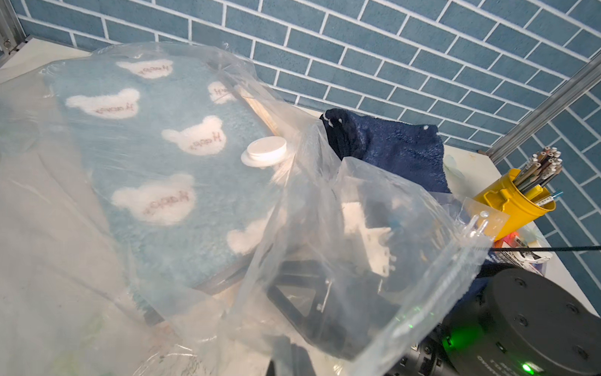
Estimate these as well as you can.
### How far from the camera would you say the spot at <328, 120> is (meters)?
Approximately 0.472 m.

### Please compare the spot at <347, 94> and the spot at <126, 14> and say which is nearer to the camera.
The spot at <126, 14>.

### Where along the depth axis is the spot at <581, 5>, counting from the camera (meters)?
Approximately 0.538 m.

### Is the distance from the camera to the spot at <300, 41> greater than the distance to the spot at <522, 205>?
Yes.

### Range to the spot at <65, 40> (meters)?
Approximately 0.481 m.

